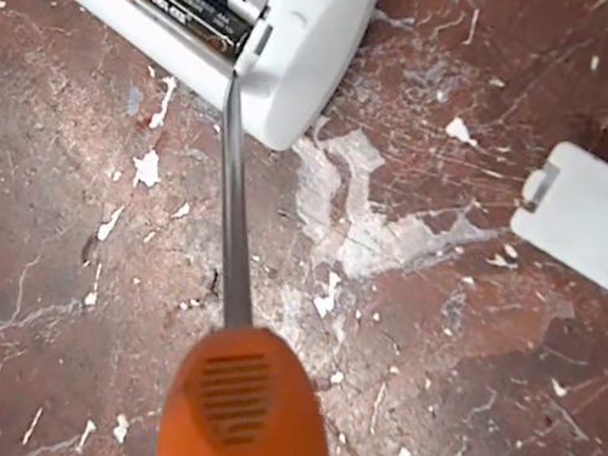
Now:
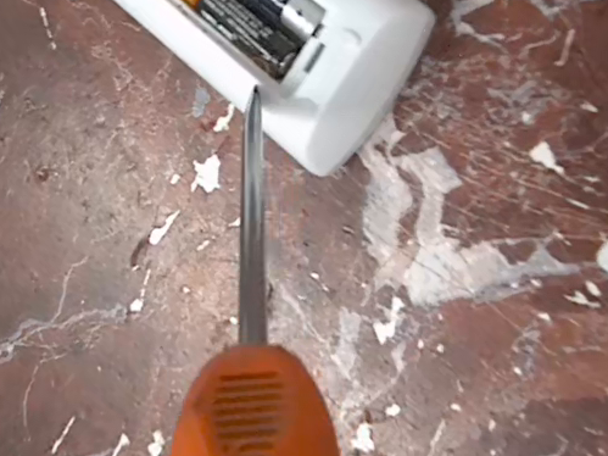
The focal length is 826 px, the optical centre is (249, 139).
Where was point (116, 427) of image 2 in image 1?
[82, 414]
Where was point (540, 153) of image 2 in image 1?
[455, 128]
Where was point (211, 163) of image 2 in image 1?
[150, 159]
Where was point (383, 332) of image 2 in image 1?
[323, 306]
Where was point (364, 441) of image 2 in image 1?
hidden
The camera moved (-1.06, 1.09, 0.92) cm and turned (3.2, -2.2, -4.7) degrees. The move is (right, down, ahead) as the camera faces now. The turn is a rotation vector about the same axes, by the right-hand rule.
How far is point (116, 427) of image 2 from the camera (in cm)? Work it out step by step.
Match in image 1: (82, 414)
Lens distortion: small, but non-square pixels can throw off triangulation
Estimated depth ≈ 26.2 cm
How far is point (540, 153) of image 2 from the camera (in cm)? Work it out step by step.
Match in image 1: (455, 128)
Lens distortion: small
Corrected for the turn = (455, 128) rotated by (-3.2, 2.2, 4.7) degrees = (488, 193)
Parallax in x = 488 - 540 = -52 px
Pixels from centre = 488 - 249 = 239 px
Depth = (focal length * move right - pixels from centre * move ahead) / parallax = (826 * (-1.06) - 239 * 0.92) / (-52) = (-875.56 - 219.88) / (-52) = -1095.44 / (-52) = 21.1 cm
